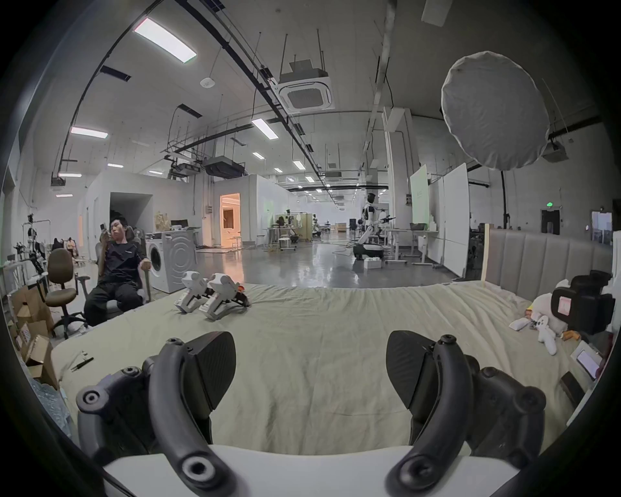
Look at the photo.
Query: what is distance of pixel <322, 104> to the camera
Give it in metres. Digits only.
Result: 2.818
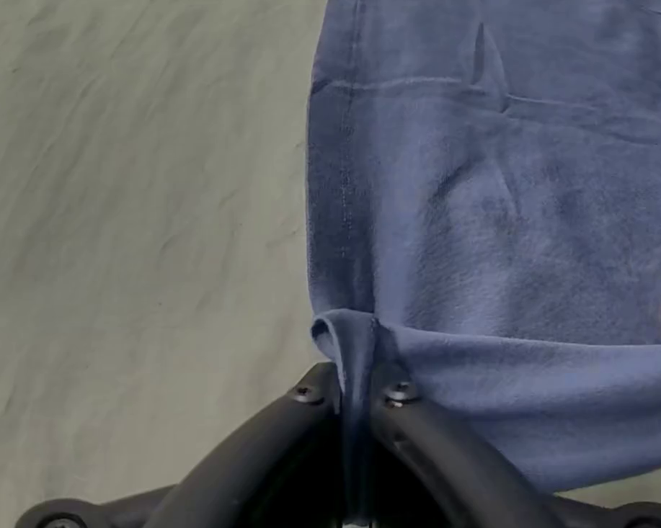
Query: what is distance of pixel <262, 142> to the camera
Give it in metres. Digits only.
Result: 0.170
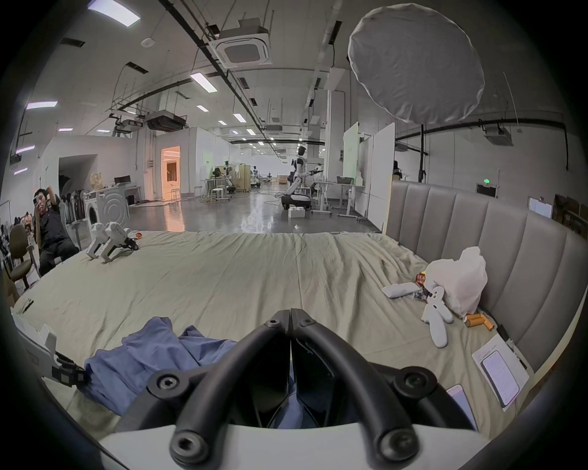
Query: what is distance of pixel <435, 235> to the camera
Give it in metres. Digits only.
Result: 0.582
